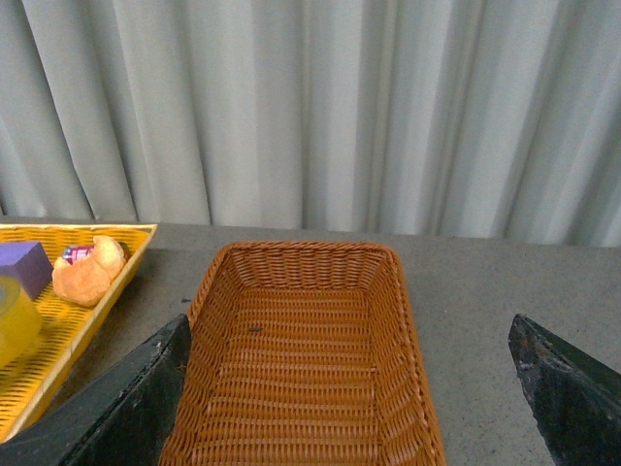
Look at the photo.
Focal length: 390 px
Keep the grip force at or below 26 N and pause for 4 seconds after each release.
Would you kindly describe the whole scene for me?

An empty brown container sits in the middle of a grey speckled surface, with pale vertical folds or panels behind it. At the left edge is a yellow tray holding a purple block-like item, a peach-coloured item and a rounded yellow item. Dark, textured gripper fingers reach in from both sides.

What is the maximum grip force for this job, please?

The maximum grip force is 26 N.

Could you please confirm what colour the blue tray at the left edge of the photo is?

Yellow

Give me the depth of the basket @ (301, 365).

425 millimetres

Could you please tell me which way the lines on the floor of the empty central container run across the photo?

Horizontally

